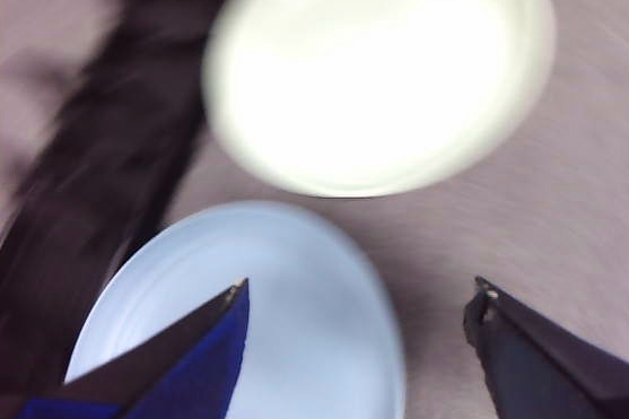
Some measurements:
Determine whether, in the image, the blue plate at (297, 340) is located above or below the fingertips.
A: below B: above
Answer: A
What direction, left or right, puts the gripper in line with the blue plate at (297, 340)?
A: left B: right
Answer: A
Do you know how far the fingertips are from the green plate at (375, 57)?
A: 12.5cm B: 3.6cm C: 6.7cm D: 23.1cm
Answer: D
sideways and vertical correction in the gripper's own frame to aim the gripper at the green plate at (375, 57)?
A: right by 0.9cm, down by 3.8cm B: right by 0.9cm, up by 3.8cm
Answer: B
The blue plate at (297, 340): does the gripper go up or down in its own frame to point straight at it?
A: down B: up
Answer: A
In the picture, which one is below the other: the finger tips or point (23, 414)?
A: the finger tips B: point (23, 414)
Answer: B
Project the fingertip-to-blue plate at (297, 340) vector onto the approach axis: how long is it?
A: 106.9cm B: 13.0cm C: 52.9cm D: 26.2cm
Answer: B
